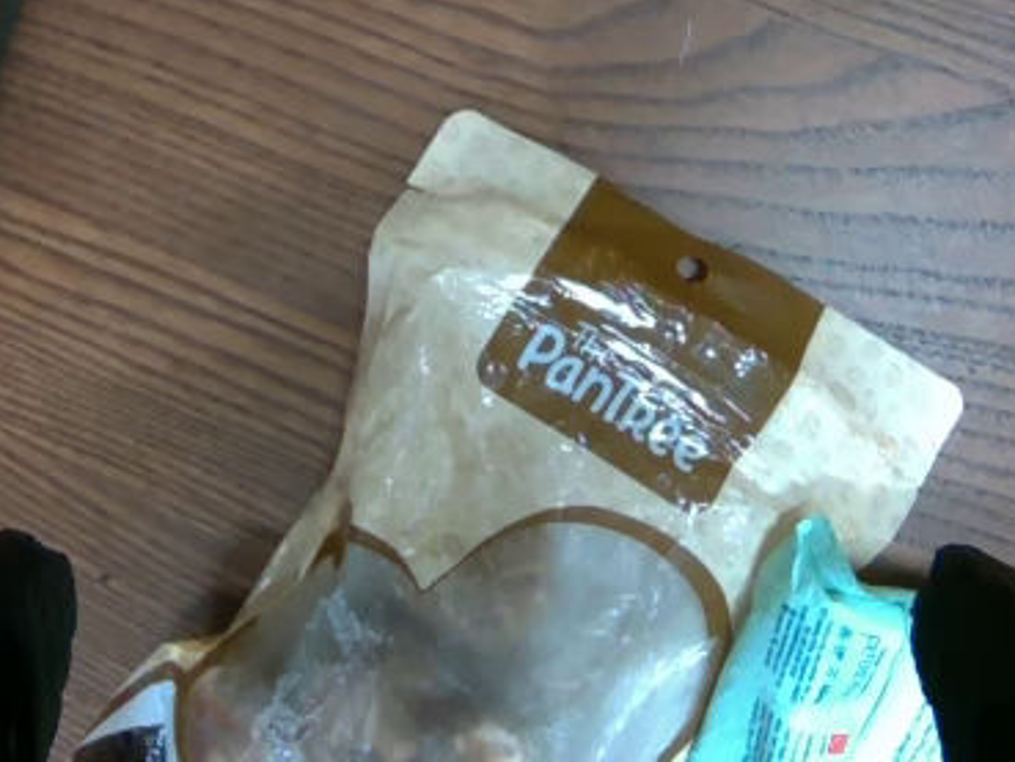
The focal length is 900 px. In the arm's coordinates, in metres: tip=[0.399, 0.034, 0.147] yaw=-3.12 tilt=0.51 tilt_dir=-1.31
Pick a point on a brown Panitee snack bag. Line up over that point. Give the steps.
Brown Panitee snack bag: pixel (625, 405)
Going straight down, the gripper lands at: (547, 426)
Gap right in the image ≈ 0.020 m
Gap up in the image ≈ 0.005 m
Image right, in the arm's axes = (cos(yaw), sin(yaw)) = (cos(-3.12), sin(-3.12)) = (-1.000, -0.022)
Image up, in the arm's axes = (-sin(yaw), cos(yaw)) = (0.022, -1.000)
Move = gap right × image right + gap up × image up = 0.020 × (-1.000, -0.022) + 0.005 × (0.022, -1.000) = (-0.020, -0.005) m
Target = tip + move = (0.399, 0.034) + (-0.020, -0.005) = (0.379, 0.029) m
Length of the move = √((-0.020)² + (-0.005)²) = 0.021 m
Lined up before the move (within 0.02 m)? 0.021 ≥ 0.02, so no
